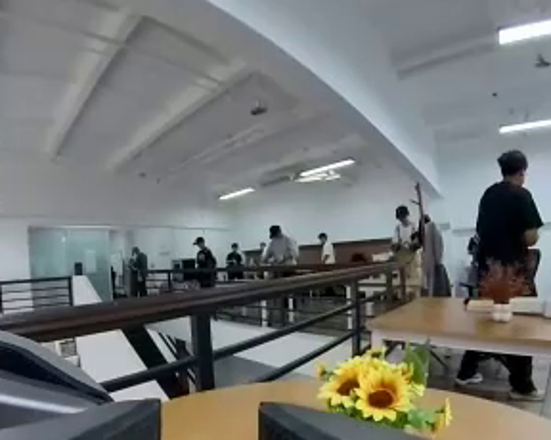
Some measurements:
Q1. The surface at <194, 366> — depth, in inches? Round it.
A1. 33 inches

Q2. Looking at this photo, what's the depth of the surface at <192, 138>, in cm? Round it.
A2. 517 centimeters

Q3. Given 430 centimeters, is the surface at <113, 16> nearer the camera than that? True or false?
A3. True

